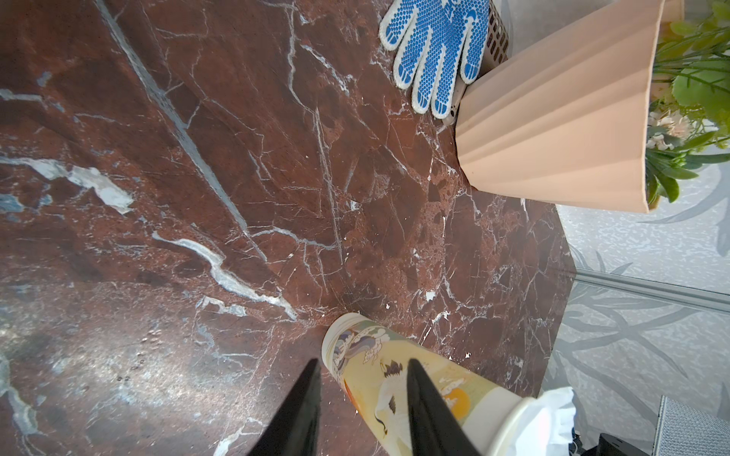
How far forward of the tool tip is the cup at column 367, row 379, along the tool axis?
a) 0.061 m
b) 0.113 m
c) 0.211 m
a) 0.061 m
